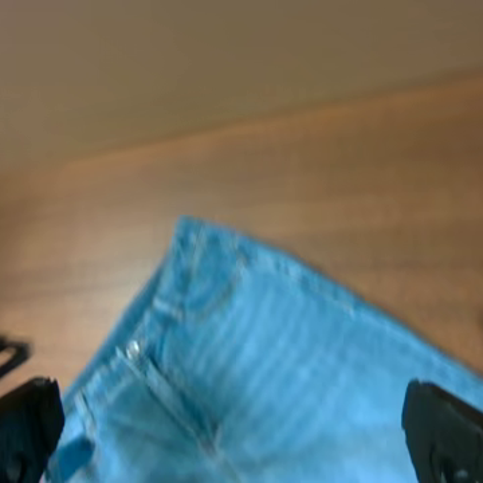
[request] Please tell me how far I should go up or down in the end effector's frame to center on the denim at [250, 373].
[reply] down 26.2 cm
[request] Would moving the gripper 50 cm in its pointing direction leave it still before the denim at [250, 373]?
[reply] no
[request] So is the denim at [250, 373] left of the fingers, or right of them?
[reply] right
